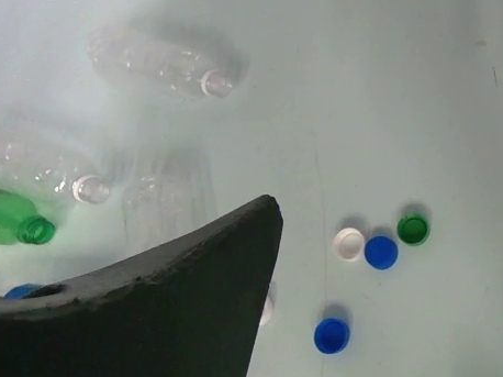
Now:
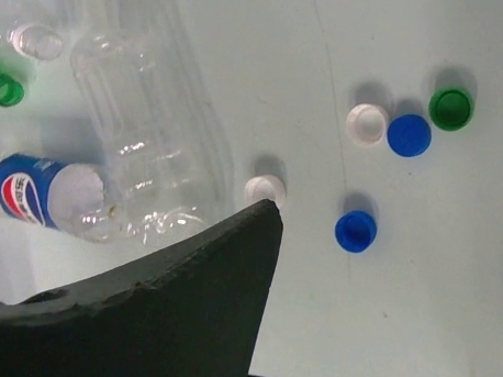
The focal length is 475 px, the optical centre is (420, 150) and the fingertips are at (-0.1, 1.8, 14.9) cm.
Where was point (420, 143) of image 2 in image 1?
[389, 257]
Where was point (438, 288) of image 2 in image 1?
out of view
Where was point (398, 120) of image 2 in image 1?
[372, 240]
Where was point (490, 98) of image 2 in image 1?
[442, 221]
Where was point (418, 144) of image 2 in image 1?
[388, 258]
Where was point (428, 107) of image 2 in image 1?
[396, 230]
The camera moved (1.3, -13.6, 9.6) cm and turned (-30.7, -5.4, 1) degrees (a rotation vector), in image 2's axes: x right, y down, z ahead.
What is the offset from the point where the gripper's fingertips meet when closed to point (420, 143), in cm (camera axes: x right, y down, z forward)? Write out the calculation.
Same point in image 1: (389, 257)
Lens distortion: small
With the camera's turn undone = (389, 257) rotated by (30.7, 5.4, -1) degrees = (434, -4)
Shift in y = -4 - 143 = -147 px
Pixels from centre = -4 - 150 = -154 px
Depth = (focal length × move down - pixels from centre × move ahead) / shift = (475 × (-13.6) - (-154) × 9.6) / (-147) = (-6460 - (-1478.4)) / (-147) = -4981.6 / (-147) = 33.9 cm
Right of the camera = (x - centre x) × depth / focal length = (420 - 420) × 33.9 / 475 = 0.0 cm
Down from the camera = (y - centre y) × depth / focal length = (143 - 150) × 33.9 / 475 = -0.5 cm
Offset = (right, down, depth) - fingertips = (0.0, -0.5, 33.9) - (-0.1, 1.8, 14.9) = (0.1, -2.3, 19.0) cm
Would closing now pinch that exact spot? no
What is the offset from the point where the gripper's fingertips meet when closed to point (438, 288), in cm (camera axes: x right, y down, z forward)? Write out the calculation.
Same point in image 1: out of view, so can't triangulate
Estimated depth ≈ 35.5 cm
Right of the camera = (x - centre x) × depth / focal length = (438 - 420) × 35.5 / 475 = 1.3 cm
Down from the camera = (y - centre y) × depth / focal length = (288 - 150) × 35.5 / 475 = 10.3 cm
Offset = (right, down, depth) - fingertips = (1.3, 10.3, 35.5) - (-0.1, 1.8, 14.9) = (1.4, 8.5, 20.6) cm
Would closing now pinch that exact spot? no
